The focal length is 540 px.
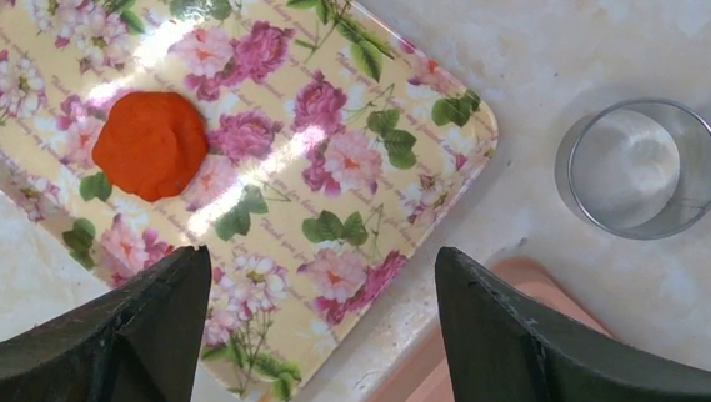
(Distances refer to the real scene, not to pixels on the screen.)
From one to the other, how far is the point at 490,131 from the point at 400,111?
0.164 ft

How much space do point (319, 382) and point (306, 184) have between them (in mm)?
117

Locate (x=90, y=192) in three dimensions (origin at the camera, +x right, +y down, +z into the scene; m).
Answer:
(-0.161, -0.005, 0.320)

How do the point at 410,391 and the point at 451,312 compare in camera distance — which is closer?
the point at 451,312

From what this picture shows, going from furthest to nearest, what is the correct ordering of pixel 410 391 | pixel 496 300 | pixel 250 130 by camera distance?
pixel 250 130 > pixel 410 391 > pixel 496 300

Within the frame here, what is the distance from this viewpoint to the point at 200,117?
1.010ft

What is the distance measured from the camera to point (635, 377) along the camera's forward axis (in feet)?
0.220

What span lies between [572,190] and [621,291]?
0.074m

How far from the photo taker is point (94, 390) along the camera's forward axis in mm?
78

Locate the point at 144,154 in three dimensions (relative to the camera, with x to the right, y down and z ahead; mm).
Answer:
(-118, -26, 297)

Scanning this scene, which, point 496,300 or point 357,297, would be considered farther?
point 357,297

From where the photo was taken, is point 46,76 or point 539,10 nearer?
point 539,10

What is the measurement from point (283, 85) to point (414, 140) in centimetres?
8.0

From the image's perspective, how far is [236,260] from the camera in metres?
0.314

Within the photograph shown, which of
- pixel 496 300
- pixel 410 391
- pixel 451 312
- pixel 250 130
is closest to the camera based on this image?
pixel 496 300

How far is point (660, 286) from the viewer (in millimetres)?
299

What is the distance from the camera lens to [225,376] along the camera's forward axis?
1.010 ft

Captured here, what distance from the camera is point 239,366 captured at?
0.318m

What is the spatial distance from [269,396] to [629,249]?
0.216m

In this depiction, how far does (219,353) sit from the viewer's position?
31.6 centimetres

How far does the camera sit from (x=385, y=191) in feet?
1.000

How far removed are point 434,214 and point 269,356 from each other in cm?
12.7

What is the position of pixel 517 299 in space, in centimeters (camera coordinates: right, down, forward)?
(3.1, 1.9, 10.7)
